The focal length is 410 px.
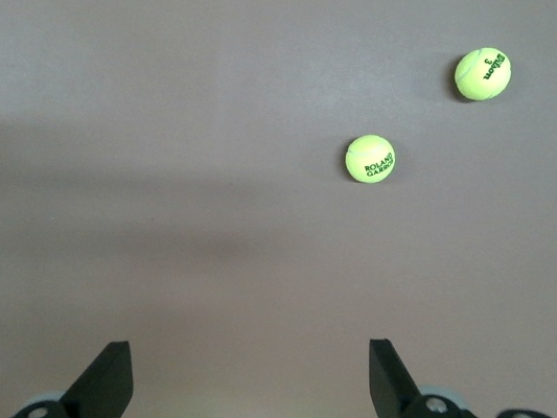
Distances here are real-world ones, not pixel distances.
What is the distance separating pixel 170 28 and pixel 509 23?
19.18 inches

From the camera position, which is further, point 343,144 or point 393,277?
point 393,277

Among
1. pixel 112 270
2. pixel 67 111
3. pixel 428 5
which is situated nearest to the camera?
pixel 428 5

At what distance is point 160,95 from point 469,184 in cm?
48.7

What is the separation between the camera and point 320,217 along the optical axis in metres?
0.631

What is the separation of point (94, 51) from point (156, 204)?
24.3 centimetres

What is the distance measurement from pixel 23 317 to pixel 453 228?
2.360ft

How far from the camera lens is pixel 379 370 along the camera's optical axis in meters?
0.133

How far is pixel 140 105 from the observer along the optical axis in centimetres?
60.2

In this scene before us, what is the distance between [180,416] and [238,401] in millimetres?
108

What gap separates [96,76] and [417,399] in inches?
24.65

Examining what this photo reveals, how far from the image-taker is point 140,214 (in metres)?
0.636

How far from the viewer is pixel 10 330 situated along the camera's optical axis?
68.3cm

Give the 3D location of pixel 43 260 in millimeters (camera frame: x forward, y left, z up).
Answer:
(656, 384, -84)

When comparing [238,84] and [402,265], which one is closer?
[238,84]

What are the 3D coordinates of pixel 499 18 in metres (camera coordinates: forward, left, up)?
(0.568, -0.315, 0.273)

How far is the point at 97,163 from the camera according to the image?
621 millimetres

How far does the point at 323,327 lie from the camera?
0.668m

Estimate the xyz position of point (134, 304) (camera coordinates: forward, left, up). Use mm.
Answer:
(667, 238, -158)

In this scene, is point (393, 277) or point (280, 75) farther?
point (393, 277)

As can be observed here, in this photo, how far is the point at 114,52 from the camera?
1.928 ft

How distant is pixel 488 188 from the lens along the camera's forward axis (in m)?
0.616

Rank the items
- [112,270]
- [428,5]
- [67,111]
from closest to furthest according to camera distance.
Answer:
[428,5]
[67,111]
[112,270]
